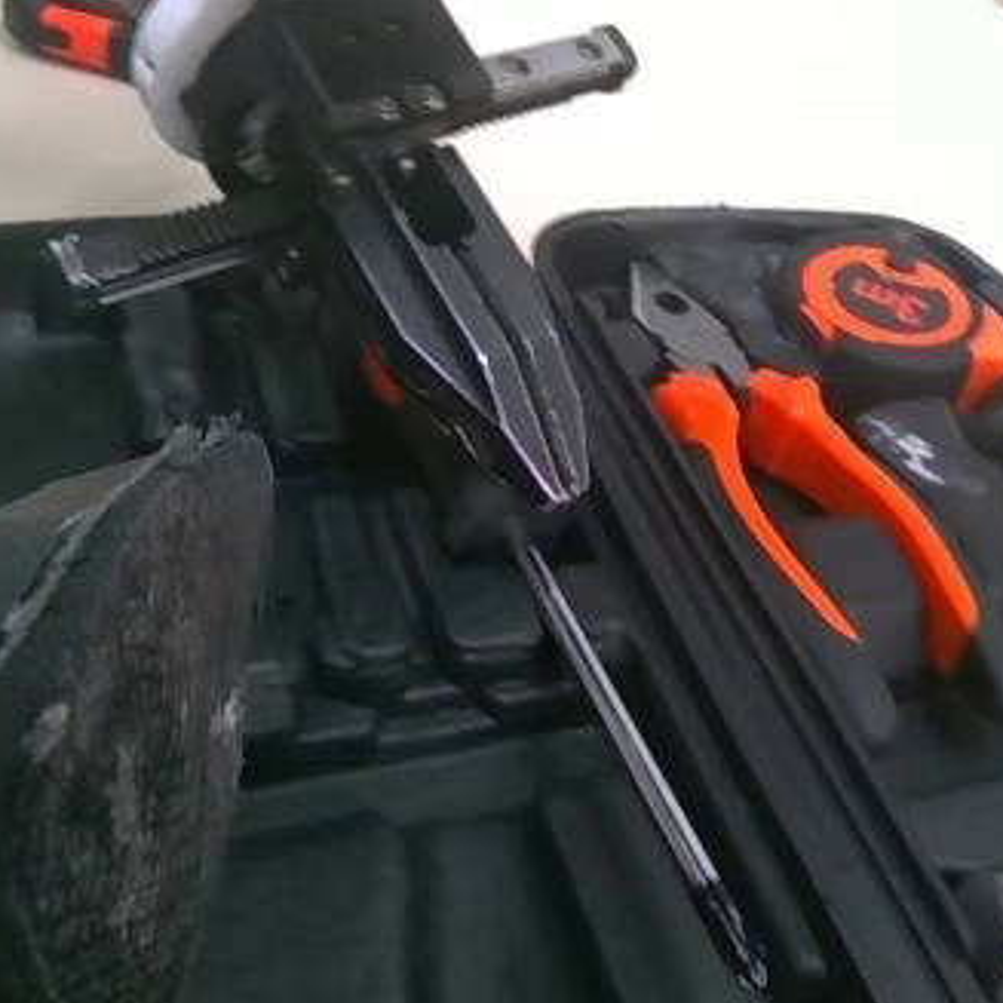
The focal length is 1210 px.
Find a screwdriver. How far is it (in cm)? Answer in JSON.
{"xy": [713, 903], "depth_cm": 18.8}
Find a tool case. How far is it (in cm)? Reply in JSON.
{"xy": [449, 927], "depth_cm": 18.0}
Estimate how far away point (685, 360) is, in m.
0.298
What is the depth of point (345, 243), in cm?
22.4
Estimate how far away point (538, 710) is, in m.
0.211
